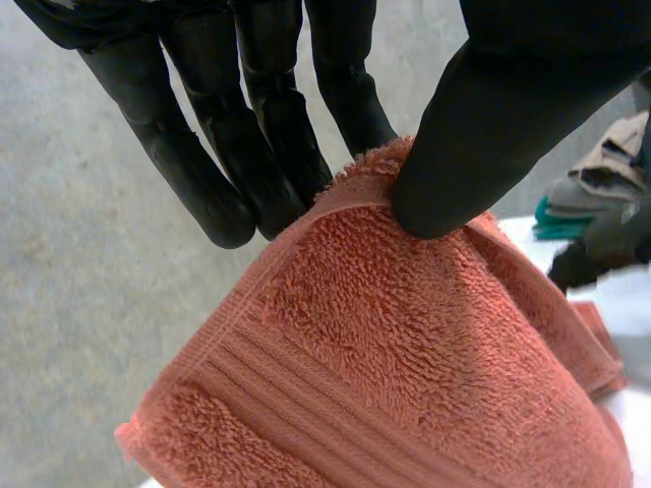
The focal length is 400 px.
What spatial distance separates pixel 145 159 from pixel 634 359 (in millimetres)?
714

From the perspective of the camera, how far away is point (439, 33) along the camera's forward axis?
982mm

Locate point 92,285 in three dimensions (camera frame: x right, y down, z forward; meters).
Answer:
(-0.363, 0.059, 0.615)

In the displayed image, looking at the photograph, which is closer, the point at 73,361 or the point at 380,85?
the point at 73,361

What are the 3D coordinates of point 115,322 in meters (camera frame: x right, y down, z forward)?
(-0.334, 0.120, 0.629)

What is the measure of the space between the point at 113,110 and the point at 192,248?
0.25 metres

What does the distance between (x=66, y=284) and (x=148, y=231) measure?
0.14 meters

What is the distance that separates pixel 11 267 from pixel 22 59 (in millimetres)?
303

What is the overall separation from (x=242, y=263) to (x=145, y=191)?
205mm

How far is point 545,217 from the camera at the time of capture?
0.78m

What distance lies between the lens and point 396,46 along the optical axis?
35.83 inches

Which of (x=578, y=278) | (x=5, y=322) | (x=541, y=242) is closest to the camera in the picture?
(x=578, y=278)

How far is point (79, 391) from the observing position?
603 millimetres

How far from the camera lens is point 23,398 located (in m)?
0.57

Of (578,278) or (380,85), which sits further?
(380,85)

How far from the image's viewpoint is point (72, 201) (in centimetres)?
60.4

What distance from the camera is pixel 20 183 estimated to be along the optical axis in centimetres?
57.4

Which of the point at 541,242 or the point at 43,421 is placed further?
the point at 541,242

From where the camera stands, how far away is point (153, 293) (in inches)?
25.87

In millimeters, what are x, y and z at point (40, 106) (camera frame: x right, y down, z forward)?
(-424, -209, 585)

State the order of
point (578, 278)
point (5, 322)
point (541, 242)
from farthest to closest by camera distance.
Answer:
point (541, 242)
point (5, 322)
point (578, 278)

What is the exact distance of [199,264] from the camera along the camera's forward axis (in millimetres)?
697

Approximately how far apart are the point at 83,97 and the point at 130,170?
126 mm
